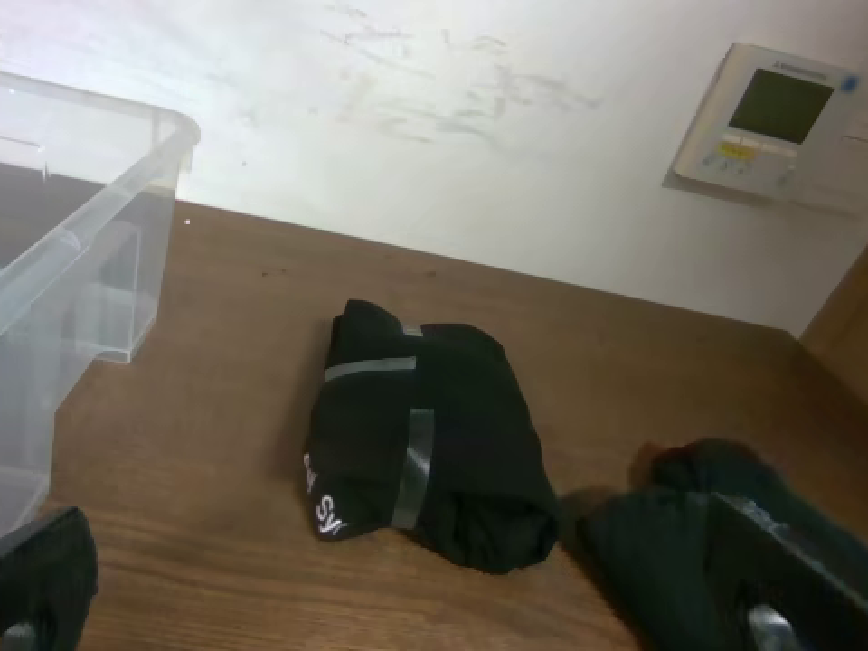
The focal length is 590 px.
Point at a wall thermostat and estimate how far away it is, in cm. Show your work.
Location: (778, 105)
Endpoints: (748, 191), (784, 53)
Size in the image = √((784 - 748)² + (191 - 53)²) = 143 px
Physical size ≈ 12.8 cm
Depth = focal length · physical size / size in the image = 590 · 12.8 / 143 = 52.8 cm
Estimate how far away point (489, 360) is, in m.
0.376
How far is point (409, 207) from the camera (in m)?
0.604
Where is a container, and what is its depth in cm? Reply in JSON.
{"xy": [22, 165], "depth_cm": 38.3}
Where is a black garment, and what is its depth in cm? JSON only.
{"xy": [489, 514], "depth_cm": 28.6}
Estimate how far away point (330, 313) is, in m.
0.478
